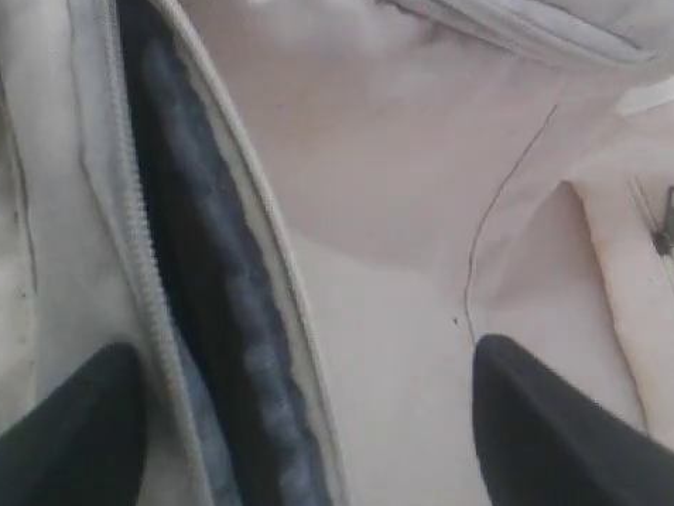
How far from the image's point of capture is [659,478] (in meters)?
0.078

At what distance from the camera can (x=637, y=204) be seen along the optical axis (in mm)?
336

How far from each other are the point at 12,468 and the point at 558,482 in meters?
0.065

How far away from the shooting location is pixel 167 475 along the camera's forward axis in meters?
0.115

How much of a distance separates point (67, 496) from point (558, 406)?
0.063m

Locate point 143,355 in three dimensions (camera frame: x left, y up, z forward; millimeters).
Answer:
(32, -17, 114)

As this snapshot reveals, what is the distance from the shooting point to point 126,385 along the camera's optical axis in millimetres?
108

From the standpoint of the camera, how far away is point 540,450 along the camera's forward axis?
0.094 m

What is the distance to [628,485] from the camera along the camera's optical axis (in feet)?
0.249

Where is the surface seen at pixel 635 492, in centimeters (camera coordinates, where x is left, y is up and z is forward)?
(-3.0, -2.4, 7.5)

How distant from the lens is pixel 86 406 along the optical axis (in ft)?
0.314

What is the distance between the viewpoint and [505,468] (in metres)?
0.109

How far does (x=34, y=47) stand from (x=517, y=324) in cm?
26.5

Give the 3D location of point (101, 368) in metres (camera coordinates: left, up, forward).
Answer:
(0.036, -0.018, 0.107)

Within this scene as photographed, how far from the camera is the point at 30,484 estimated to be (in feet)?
0.256
